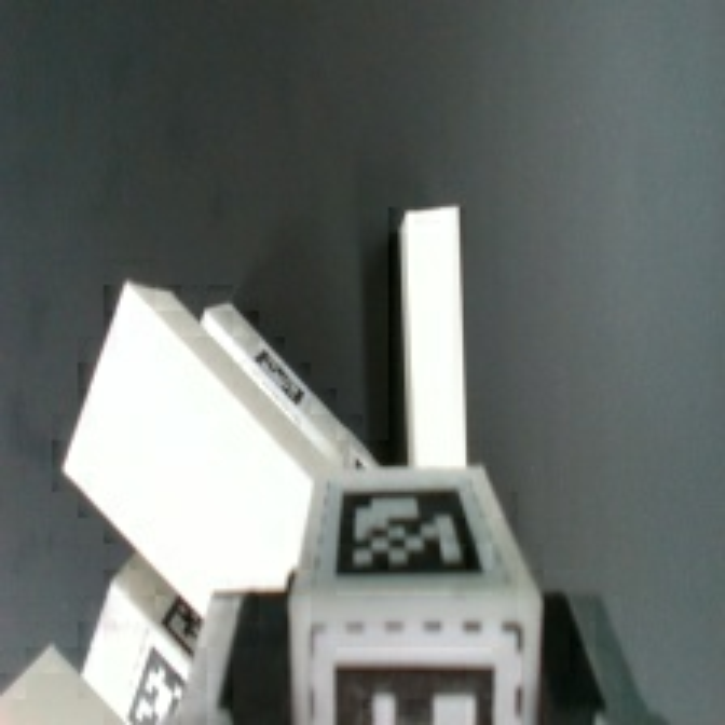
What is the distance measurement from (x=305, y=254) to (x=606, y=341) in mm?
135

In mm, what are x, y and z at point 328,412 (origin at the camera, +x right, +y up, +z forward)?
(-17, -14, 222)

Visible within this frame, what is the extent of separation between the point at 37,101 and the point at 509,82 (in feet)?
0.679

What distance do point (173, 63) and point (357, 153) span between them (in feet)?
0.273

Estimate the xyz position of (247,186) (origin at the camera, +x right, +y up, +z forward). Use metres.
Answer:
(-0.053, 0.042, 0.225)

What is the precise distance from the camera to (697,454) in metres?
0.229

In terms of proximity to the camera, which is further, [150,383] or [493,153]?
[493,153]

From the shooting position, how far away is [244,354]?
0.633 feet

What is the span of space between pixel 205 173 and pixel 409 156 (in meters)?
0.090

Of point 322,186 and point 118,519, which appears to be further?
point 322,186

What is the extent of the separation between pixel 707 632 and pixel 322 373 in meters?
0.185

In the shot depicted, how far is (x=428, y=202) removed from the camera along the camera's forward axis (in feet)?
0.741

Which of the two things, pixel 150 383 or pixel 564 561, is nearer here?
pixel 150 383

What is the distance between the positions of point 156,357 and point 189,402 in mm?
10

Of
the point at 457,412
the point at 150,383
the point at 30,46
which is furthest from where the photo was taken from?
the point at 30,46

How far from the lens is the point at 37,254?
0.223 meters

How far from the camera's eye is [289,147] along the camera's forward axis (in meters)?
0.225

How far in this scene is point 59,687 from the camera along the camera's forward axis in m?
0.146

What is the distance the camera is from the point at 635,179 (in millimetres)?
228

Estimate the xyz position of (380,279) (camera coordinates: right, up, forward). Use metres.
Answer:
(0.006, 0.019, 0.226)

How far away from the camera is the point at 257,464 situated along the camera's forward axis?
12.9 cm

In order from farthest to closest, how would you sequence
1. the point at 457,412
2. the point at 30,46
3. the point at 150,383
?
1. the point at 30,46
2. the point at 457,412
3. the point at 150,383

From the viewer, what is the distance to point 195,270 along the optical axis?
0.736ft
